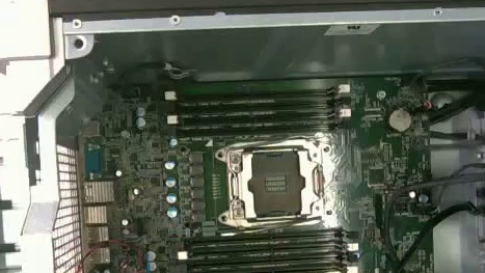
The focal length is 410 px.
Prompt: How wide must the gripper open to fit around the square silver processor at x=276, y=178, in cm?
Response: Around 8.3 centimeters.

Prompt: Find the distance between the square silver processor at x=276, y=178 and the camera. Answer in cm.
Response: Around 35.9 centimeters.

